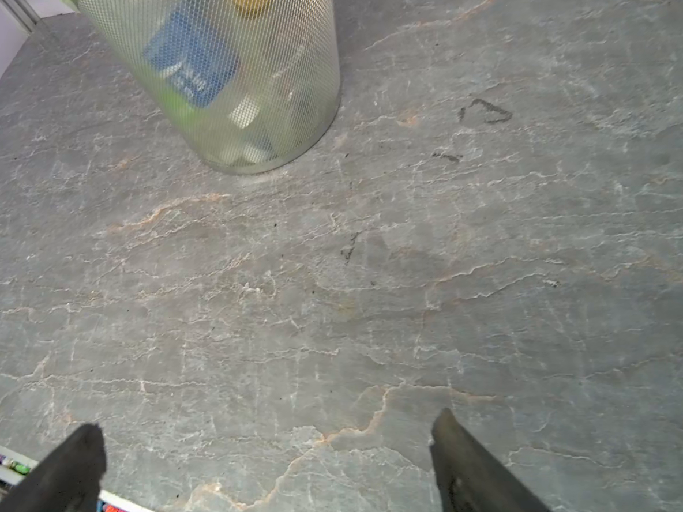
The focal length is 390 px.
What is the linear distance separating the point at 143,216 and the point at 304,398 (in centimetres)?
28.8

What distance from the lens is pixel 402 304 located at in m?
0.369

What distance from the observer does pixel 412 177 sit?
1.373 feet

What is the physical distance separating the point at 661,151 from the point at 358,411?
0.340m

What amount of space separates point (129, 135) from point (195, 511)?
0.452m

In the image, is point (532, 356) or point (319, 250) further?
point (319, 250)

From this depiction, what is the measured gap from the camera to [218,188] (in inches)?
17.70

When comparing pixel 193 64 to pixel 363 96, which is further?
pixel 363 96

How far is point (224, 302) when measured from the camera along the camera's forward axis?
1.283ft

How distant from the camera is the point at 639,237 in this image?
1.209ft

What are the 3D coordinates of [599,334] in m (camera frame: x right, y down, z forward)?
(0.189, 0.053, 0.343)

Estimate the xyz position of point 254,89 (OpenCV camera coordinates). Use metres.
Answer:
(-0.083, -0.147, 0.347)

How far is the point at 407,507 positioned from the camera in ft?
1.023

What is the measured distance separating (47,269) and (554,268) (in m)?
0.555

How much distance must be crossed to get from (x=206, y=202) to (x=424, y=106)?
0.272m

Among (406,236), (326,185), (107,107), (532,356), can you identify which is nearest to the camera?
(532,356)

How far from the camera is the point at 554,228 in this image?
379mm

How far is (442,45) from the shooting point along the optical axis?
0.485 m

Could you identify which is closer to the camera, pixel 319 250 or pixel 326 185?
pixel 319 250

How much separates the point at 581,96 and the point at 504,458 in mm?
329

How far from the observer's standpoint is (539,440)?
1.052 ft

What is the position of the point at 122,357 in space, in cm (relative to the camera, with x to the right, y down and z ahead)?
(-23.2, 10.1, 38.2)

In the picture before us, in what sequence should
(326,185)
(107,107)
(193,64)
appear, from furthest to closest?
(107,107)
(326,185)
(193,64)
